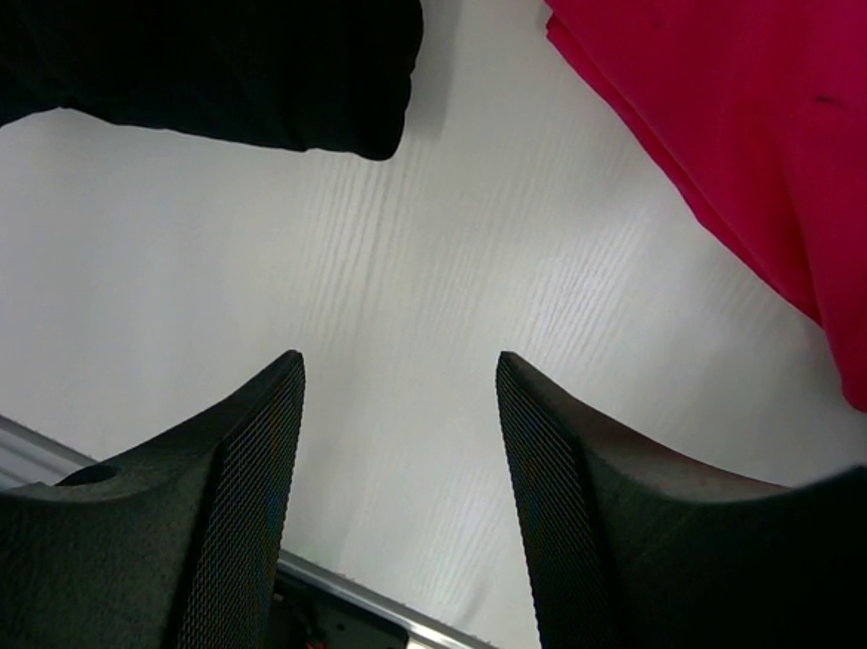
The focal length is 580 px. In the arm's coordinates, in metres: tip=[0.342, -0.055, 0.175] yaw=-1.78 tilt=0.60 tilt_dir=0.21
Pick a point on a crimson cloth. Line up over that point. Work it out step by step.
Crimson cloth: at (734, 49)
Spot straight below the gripper: (487, 231)
Error right in the picture ≈ 0.095 m
Error up in the picture ≈ 0.083 m
Picture right, in the arm's axes = (cos(yaw), sin(yaw)) = (cos(-1.78), sin(-1.78)) = (-0.208, -0.978)
Picture up, in the arm's axes = (-sin(yaw), cos(yaw)) = (0.978, -0.208)
Move = error right · picture right + error up · picture up = 0.095 · (-0.208, -0.978) + 0.083 · (0.978, -0.208) = (0.061, -0.110) m
New position = tip + move = (0.342, -0.055) + (0.061, -0.110) = (0.403, -0.165) m
Length of the move = √(0.061² + (-0.110)²) = 0.126 m
Lined up to begin with (within 0.02 m)? 0.126 ≥ 0.02, so no
